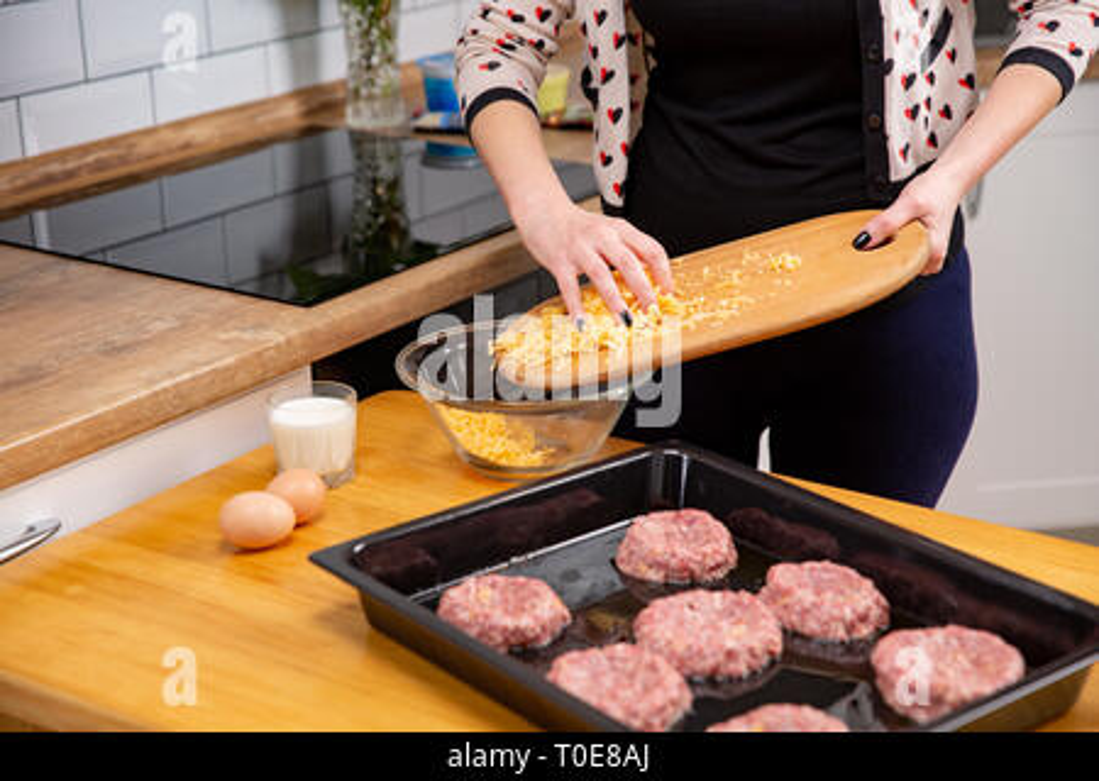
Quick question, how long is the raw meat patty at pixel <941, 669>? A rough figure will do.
0.1 m
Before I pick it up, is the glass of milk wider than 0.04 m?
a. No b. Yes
b. Yes
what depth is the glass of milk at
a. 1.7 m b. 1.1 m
a. 1.7 m
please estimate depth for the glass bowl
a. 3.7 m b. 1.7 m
b. 1.7 m
